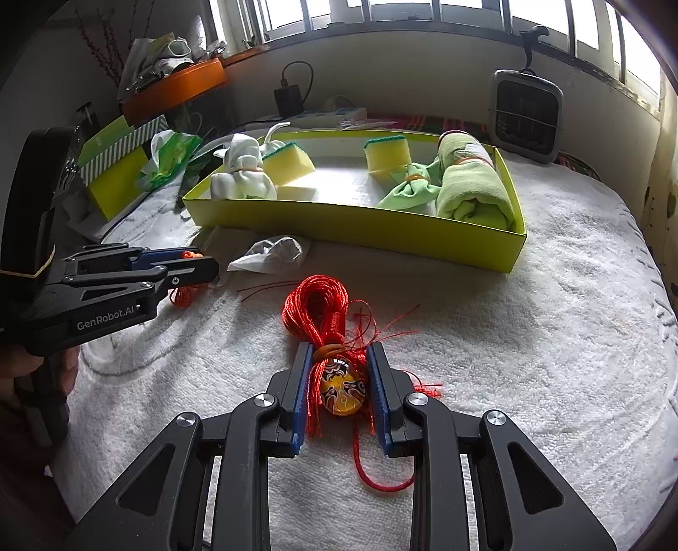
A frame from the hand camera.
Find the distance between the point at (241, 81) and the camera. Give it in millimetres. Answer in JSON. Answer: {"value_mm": 496}
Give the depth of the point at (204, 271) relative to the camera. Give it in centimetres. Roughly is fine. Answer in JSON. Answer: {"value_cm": 16}
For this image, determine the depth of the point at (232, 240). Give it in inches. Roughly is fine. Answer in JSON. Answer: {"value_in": 8}
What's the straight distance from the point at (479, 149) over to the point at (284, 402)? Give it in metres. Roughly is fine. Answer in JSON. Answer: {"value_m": 0.22}
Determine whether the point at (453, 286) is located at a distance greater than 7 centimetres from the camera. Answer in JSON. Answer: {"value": true}
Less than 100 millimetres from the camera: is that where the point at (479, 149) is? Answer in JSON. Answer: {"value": false}
